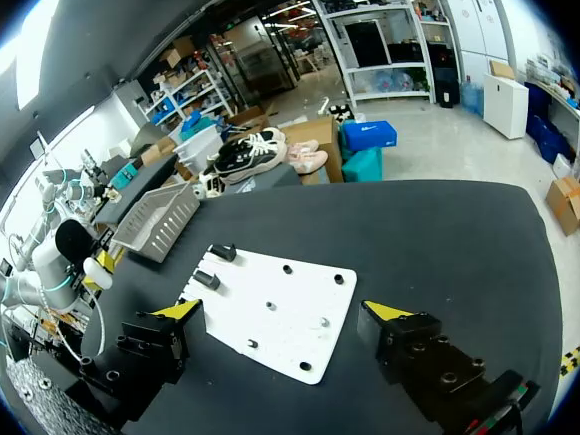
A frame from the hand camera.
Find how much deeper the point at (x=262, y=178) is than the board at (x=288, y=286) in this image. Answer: 0.50 m
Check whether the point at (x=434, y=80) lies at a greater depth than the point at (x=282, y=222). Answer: yes
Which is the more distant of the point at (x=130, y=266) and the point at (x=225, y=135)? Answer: the point at (x=225, y=135)
